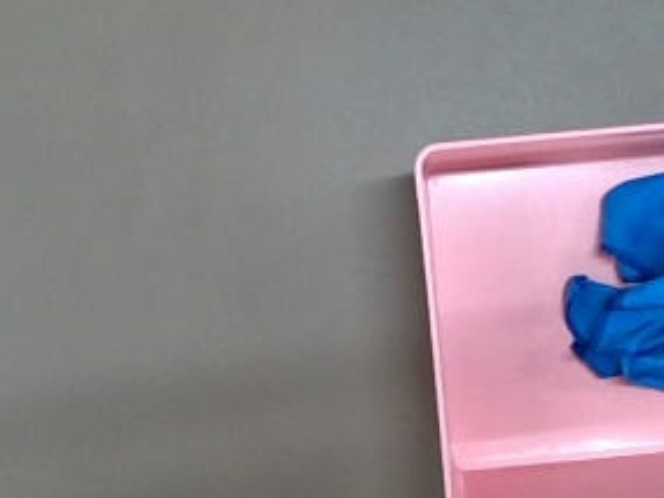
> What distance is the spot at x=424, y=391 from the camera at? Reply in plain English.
The camera is separated from the spot at x=424, y=391 by 64.4 cm.
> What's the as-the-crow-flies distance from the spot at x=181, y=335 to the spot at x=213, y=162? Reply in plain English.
The segment joining the spot at x=181, y=335 and the spot at x=213, y=162 has a length of 12.6 cm.
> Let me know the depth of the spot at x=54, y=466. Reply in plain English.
Looking through the camera, the spot at x=54, y=466 is about 66.6 cm away.
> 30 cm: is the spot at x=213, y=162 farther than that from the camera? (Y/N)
Y
